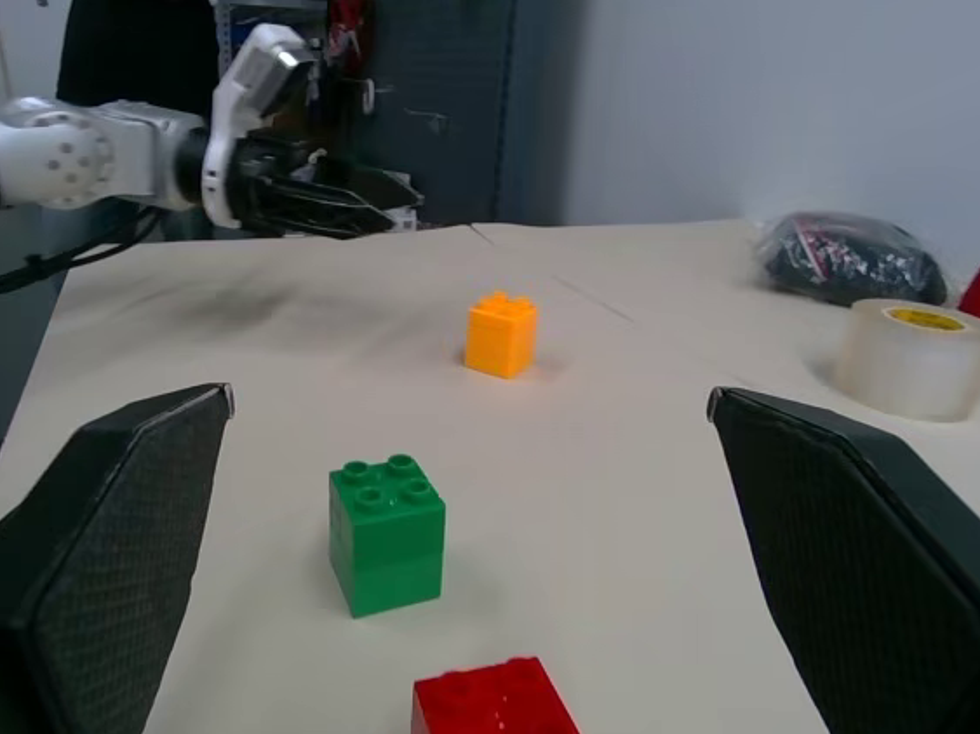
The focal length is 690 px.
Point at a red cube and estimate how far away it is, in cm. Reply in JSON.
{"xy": [505, 724], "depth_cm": 14.5}
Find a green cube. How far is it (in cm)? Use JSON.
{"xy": [389, 533], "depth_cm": 21.6}
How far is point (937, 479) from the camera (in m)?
0.068
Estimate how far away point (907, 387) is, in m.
0.386
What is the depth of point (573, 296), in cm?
55.7
